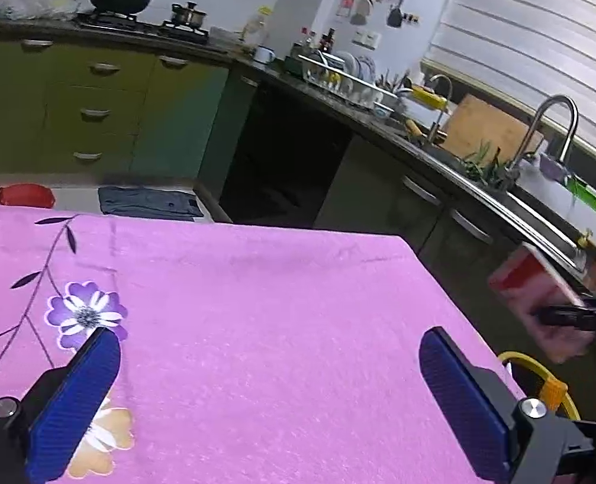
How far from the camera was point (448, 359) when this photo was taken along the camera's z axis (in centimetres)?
9.5

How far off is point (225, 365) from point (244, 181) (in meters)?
1.42

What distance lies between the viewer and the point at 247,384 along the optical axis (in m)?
0.25

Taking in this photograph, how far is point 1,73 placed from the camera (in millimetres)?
999

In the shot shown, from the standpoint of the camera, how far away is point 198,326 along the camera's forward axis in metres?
0.28

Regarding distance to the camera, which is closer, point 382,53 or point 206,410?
point 206,410

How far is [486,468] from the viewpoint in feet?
0.22

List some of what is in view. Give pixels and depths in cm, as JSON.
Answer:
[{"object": "yellow-rimmed bin", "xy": [541, 381], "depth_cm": 51.3}, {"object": "carton", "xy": [535, 296], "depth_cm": 28.1}, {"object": "sink", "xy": [544, 198], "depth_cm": 113.3}, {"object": "red bin", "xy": [26, 196], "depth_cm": 112.7}, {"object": "tablecloth", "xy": [242, 305], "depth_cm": 31.6}, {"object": "dark mat", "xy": [147, 202], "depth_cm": 171.4}]

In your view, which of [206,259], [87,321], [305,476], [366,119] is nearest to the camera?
[305,476]

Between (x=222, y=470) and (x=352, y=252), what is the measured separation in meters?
0.32

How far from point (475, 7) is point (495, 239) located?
120.9cm

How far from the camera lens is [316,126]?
1255 mm

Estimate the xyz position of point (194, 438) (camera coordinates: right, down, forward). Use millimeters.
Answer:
(-63, 125, 200)

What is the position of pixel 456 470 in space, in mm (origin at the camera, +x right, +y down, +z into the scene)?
(137, 192, 243)

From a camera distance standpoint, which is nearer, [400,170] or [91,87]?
[400,170]

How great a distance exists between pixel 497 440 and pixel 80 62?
1.69 meters

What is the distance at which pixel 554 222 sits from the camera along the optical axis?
1085 mm

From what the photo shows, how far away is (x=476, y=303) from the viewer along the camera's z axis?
85.2cm
